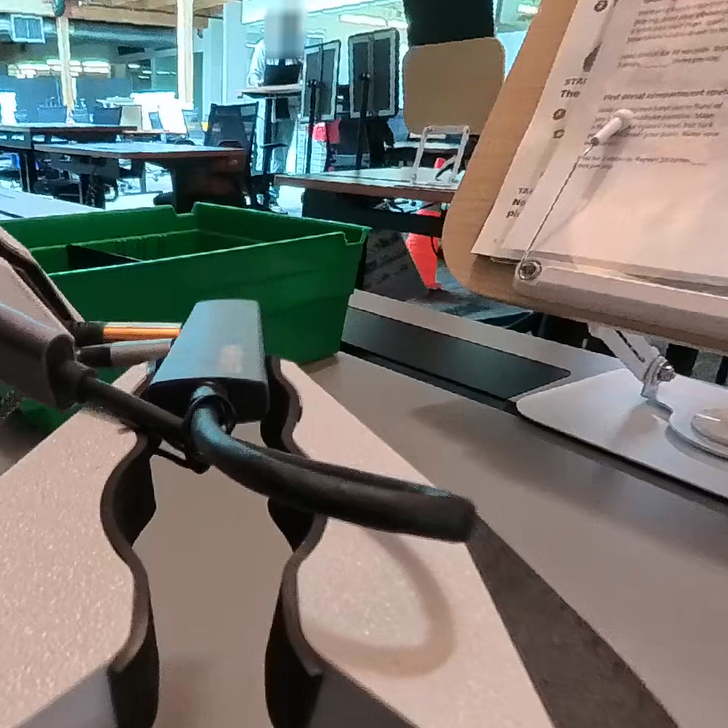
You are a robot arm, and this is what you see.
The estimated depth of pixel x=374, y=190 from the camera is 210.7 centimeters.
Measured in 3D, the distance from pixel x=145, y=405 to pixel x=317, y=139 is 519.1 centimeters.
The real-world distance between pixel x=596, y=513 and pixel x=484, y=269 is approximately 15.0 centimeters.
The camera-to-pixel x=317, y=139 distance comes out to 501.4 centimeters.
